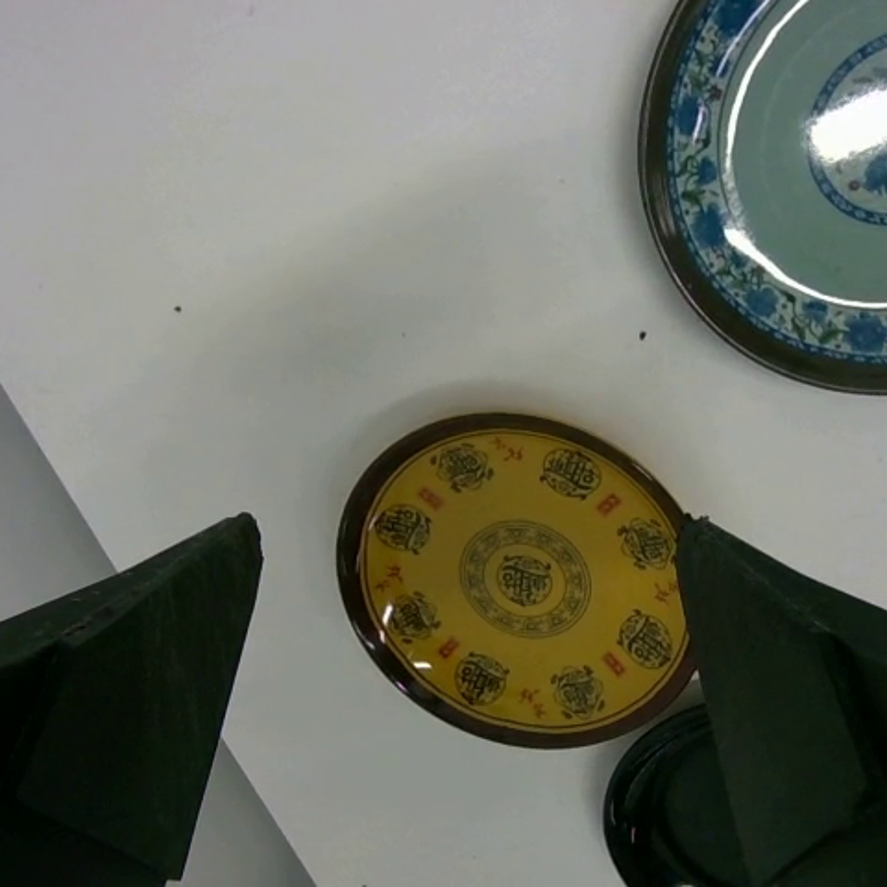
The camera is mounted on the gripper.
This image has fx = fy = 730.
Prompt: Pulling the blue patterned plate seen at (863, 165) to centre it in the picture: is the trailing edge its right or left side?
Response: Right.

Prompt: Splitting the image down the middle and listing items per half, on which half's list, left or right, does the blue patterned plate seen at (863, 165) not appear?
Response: Left.

